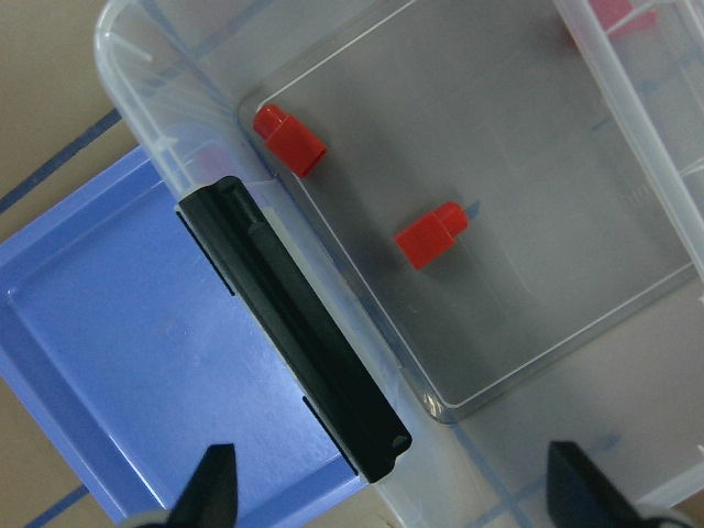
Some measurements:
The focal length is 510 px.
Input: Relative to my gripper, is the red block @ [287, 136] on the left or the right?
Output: left
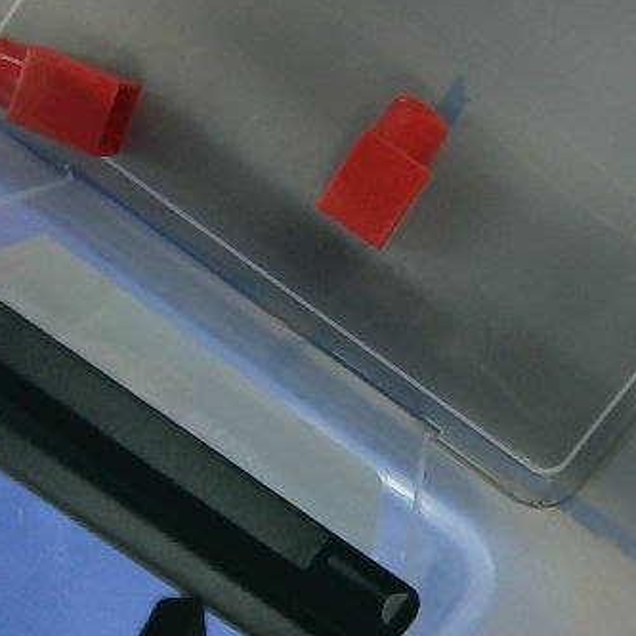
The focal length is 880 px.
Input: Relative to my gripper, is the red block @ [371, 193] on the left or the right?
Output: left
